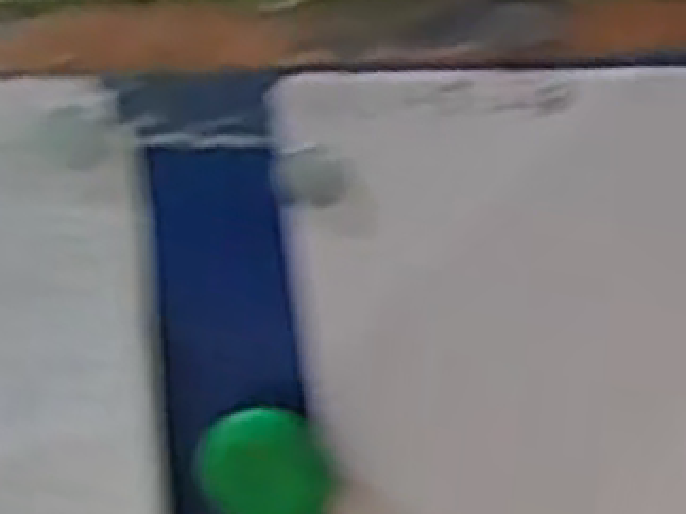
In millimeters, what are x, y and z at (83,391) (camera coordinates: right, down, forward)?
(-78, 40, 464)

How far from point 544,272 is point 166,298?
0.359 feet

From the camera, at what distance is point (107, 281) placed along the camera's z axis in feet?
1.472

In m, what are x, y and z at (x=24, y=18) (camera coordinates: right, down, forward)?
(-0.085, -0.063, 0.414)

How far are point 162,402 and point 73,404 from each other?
0.029 meters

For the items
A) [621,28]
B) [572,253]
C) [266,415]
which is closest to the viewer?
[621,28]

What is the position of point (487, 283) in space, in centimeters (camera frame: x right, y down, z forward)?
(3.8, 0.7, 41.5)

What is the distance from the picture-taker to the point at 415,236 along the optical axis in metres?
0.412

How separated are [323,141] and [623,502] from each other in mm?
131

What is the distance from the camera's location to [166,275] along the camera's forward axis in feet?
1.450

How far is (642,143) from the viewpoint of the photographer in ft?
1.269

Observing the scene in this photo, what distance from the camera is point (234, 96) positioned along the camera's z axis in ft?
1.360

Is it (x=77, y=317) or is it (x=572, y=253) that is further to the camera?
(x=77, y=317)

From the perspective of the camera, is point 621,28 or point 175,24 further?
point 175,24

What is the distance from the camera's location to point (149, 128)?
0.425m

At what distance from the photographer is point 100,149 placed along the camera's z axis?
0.424 m

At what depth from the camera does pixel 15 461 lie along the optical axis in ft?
1.572

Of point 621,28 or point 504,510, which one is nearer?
point 621,28

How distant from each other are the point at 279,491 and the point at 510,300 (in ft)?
0.312

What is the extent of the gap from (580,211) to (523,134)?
26 millimetres

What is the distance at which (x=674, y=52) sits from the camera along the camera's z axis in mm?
369

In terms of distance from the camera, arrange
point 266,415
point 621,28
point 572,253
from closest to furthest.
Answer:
point 621,28 → point 572,253 → point 266,415

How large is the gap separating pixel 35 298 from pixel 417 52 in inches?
5.76
